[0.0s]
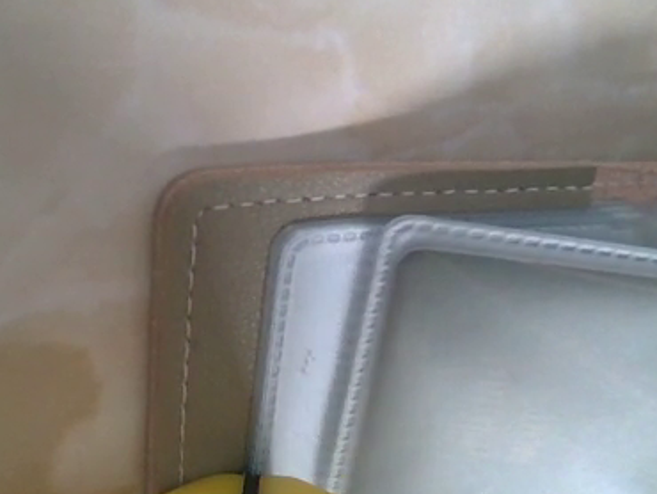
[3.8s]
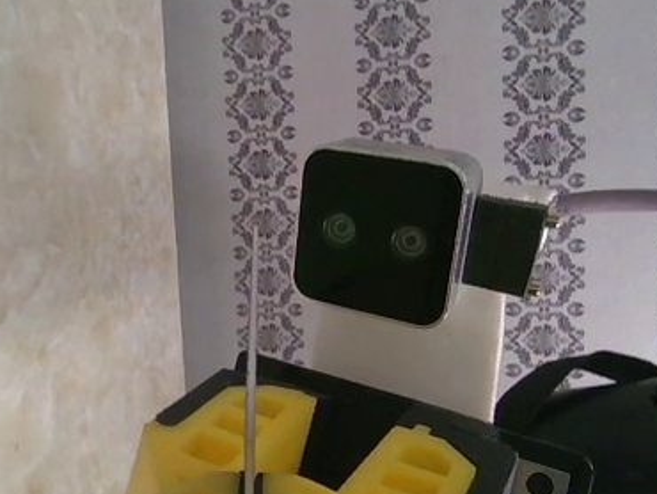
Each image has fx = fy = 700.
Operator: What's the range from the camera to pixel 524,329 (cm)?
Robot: Estimated at 68.9 cm.
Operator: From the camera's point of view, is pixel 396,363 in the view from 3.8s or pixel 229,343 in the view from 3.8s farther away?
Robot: I'd go with pixel 229,343 in the view from 3.8s.
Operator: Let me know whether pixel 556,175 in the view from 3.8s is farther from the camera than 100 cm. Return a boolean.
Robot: False
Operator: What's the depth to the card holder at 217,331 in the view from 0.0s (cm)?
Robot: Somewhere near 8.0 cm.
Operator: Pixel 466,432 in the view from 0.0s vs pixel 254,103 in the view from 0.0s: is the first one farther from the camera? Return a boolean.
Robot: True
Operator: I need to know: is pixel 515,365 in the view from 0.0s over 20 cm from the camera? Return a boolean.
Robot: False
